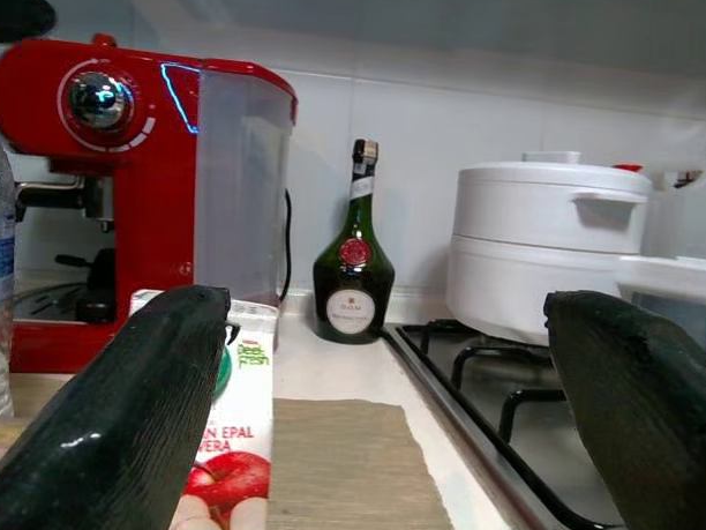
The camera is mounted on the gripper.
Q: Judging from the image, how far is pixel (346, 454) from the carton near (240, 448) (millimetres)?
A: 121
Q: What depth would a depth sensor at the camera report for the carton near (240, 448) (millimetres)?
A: 204
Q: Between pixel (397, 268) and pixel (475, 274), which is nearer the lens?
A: pixel (475, 274)
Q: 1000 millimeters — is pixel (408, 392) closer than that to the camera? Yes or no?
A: Yes
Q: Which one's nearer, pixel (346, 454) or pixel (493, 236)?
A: pixel (346, 454)
